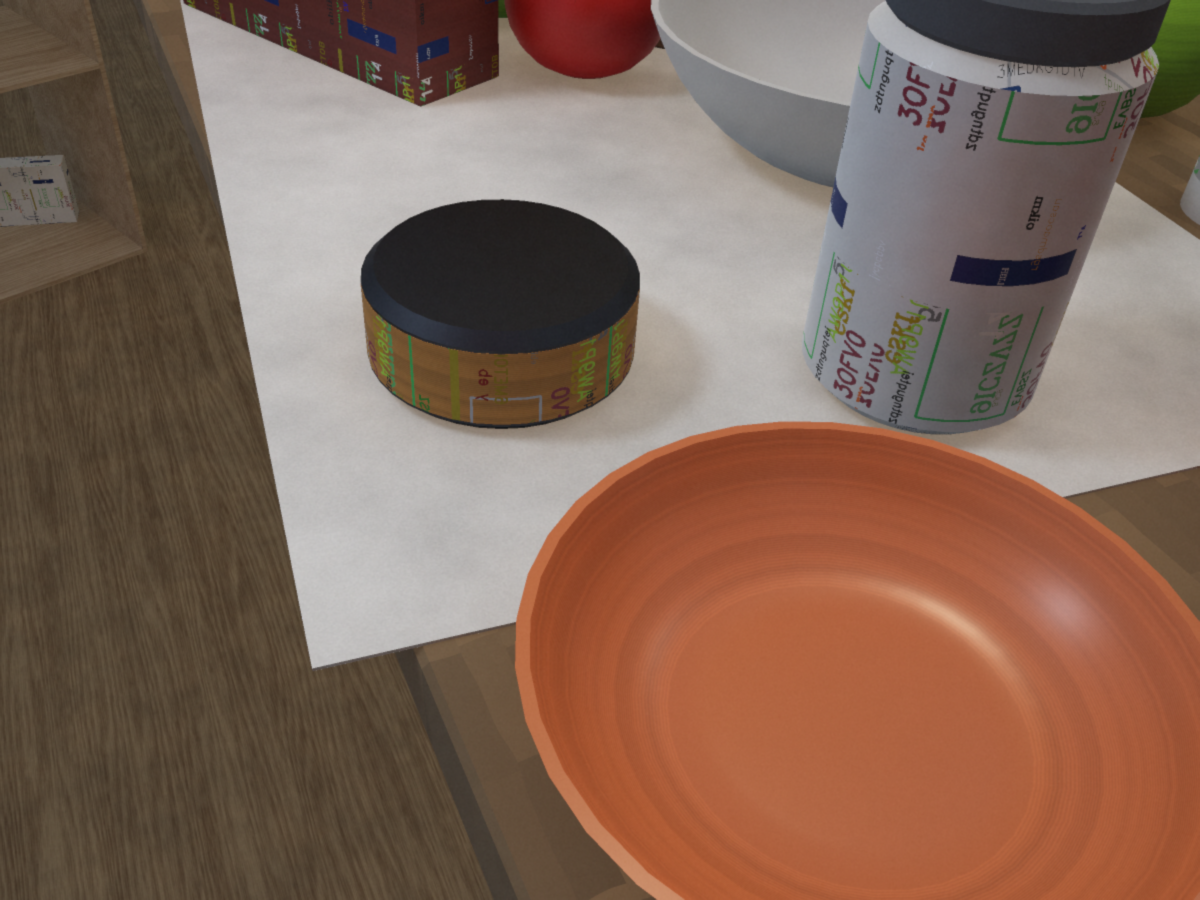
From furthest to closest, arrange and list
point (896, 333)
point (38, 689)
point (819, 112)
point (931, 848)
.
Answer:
1. point (38, 689)
2. point (819, 112)
3. point (896, 333)
4. point (931, 848)

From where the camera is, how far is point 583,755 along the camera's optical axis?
0.23m

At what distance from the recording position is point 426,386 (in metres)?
0.32

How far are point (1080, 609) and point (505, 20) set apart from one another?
1.486ft

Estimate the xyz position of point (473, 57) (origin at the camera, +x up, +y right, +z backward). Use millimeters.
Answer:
(181, -58, -515)

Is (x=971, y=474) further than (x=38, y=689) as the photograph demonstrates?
No

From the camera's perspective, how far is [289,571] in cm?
122.2

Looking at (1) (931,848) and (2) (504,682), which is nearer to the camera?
(1) (931,848)

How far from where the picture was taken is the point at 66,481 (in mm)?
1311

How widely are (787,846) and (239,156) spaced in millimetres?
357

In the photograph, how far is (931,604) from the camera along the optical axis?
28.1 centimetres

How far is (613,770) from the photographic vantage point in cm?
22.9

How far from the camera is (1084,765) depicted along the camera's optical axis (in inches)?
9.55

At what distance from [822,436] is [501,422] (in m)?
0.09

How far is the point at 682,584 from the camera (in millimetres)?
277

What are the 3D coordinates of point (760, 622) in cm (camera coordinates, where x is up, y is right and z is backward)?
(-4.2, 3.9, -27.5)

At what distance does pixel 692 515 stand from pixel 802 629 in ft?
0.13
